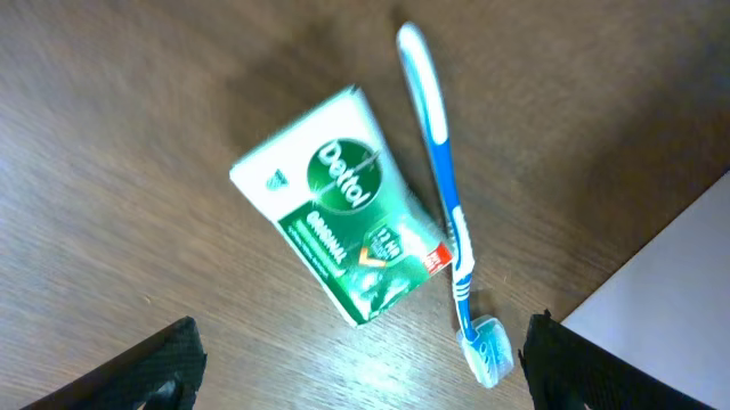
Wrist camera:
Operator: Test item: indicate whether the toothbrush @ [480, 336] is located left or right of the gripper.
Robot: From what I can see, right.
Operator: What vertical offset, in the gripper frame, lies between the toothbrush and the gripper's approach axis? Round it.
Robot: Roughly 8 cm down.
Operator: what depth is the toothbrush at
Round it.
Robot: 20 cm, roughly.
